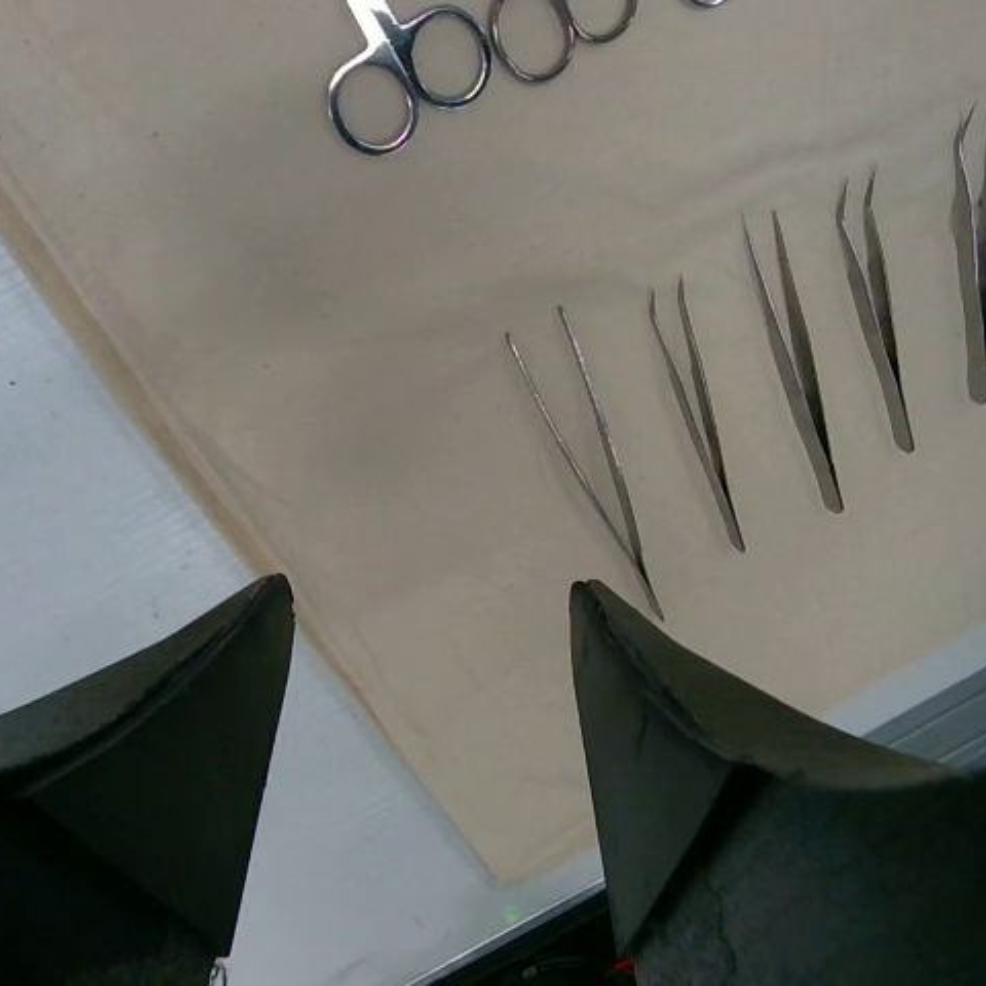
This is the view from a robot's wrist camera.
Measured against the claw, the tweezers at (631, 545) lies right.
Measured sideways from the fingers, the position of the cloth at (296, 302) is 5 cm to the left.
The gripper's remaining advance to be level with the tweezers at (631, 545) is 11 cm.
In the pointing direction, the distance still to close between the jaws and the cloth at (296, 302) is 13 cm.
